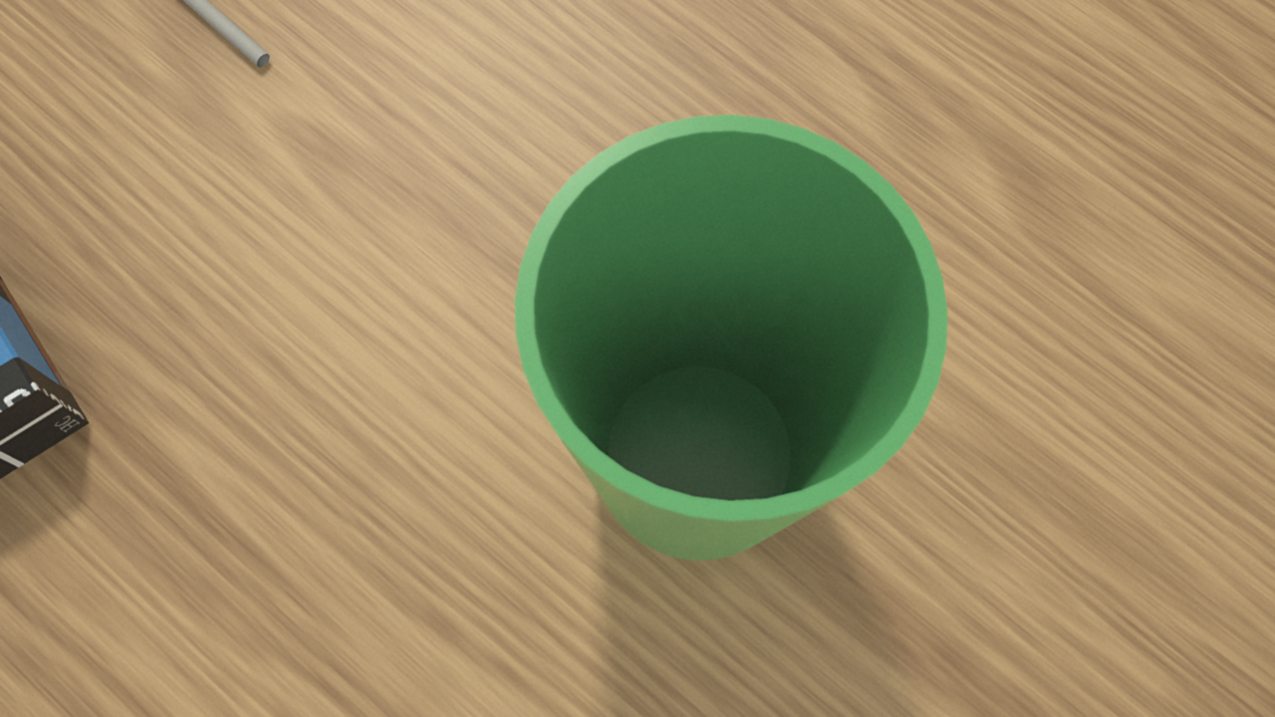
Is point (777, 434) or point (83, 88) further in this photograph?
point (83, 88)

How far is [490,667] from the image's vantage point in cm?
27.3

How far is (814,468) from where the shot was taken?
0.829ft

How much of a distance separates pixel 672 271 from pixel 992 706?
11.9 centimetres

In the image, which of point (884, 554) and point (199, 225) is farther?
point (199, 225)

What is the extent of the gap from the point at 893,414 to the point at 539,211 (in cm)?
13.6

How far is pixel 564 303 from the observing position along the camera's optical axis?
218mm

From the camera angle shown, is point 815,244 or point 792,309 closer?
point 815,244

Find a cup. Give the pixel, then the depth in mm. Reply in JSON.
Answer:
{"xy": [728, 328], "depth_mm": 271}

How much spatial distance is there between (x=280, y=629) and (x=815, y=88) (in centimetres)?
18.4

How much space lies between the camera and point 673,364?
28.8 centimetres

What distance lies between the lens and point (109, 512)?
0.930 feet

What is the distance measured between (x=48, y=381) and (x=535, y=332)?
0.141m

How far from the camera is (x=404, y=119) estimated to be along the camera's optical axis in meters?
0.316

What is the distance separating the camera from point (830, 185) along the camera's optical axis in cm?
21.0

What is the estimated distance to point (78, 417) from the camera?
284 mm

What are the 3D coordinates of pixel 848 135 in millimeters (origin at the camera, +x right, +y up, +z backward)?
(53, 56, -315)

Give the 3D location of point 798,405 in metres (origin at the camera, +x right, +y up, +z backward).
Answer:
(0.035, -0.010, -0.274)
